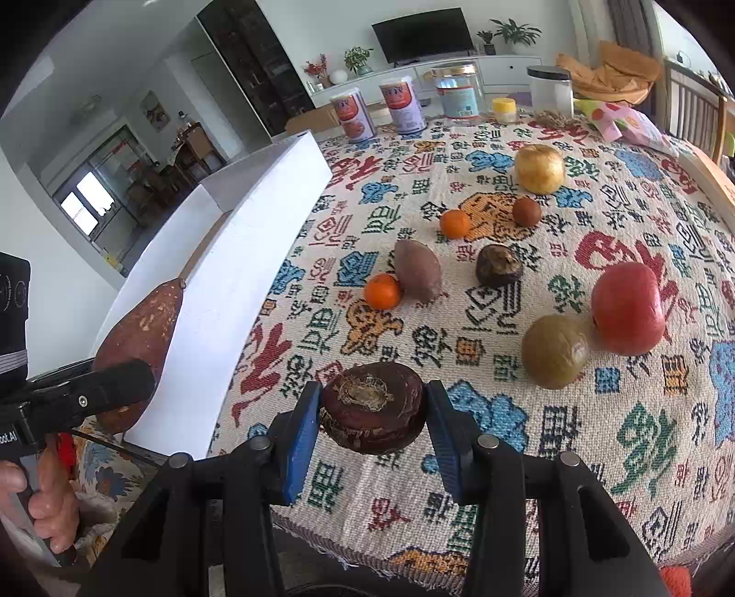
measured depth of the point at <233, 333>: 0.28 m
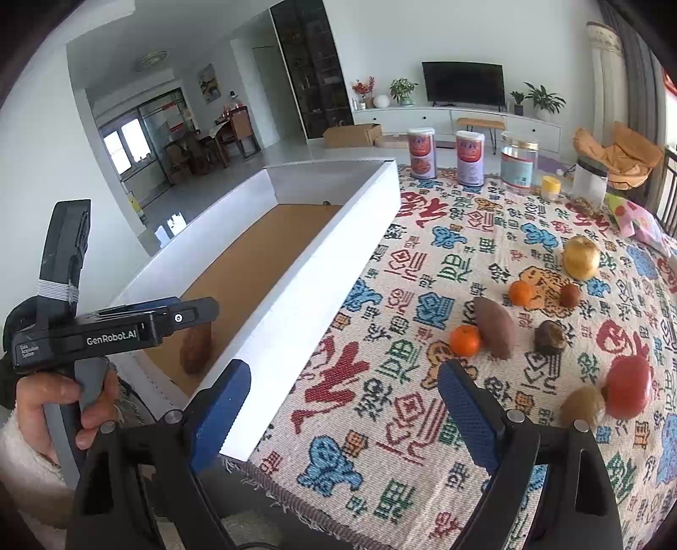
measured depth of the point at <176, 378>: 0.29 m
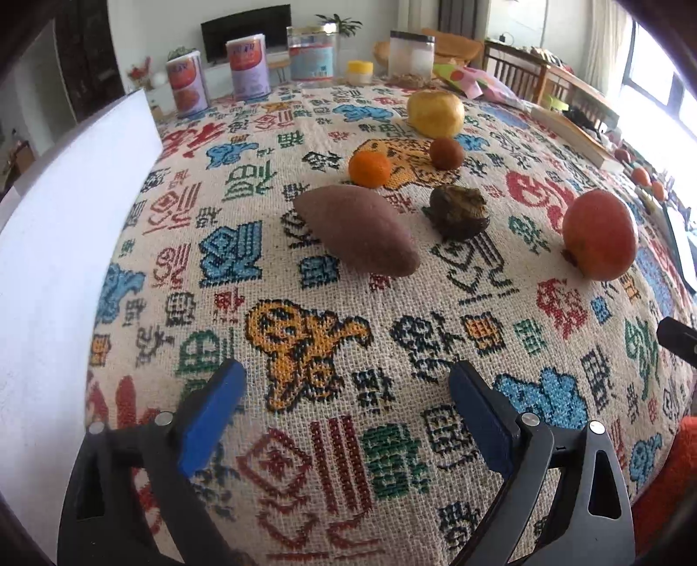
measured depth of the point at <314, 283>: 0.14 m
